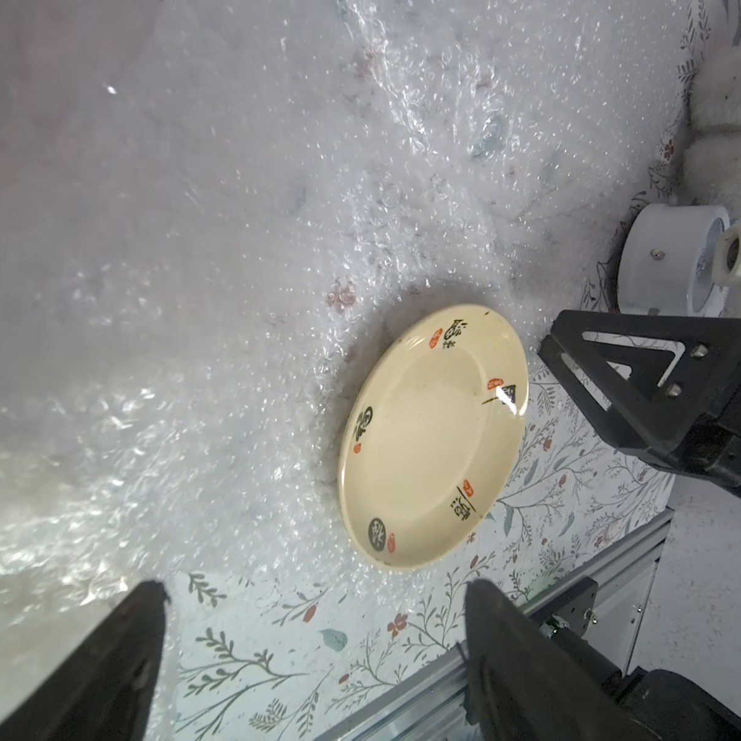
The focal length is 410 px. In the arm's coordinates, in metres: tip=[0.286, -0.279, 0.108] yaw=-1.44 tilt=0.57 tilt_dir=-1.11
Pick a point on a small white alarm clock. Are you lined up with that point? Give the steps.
Small white alarm clock: pixel (665, 263)
Where the gripper would land: (205, 436)
Gap right in the image ≈ 0.333 m
Gap up in the image ≈ 0.056 m
Image right, in the arm's axes = (cos(yaw), sin(yaw)) = (cos(-1.44), sin(-1.44)) = (0.130, -0.991)
Image up, in the arm's axes = (-sin(yaw), cos(yaw)) = (0.991, 0.130)
Move = gap right × image right + gap up × image up = 0.333 × (0.130, -0.991) + 0.056 × (0.991, 0.130) = (0.099, -0.323) m
New position = tip + move = (0.286, -0.279) + (0.099, -0.323) = (0.385, -0.602) m
Length of the move = √(0.099² + (-0.323)²) = 0.338 m
Lined up (within 0.02 m)? 0.338 ≥ 0.02, so no
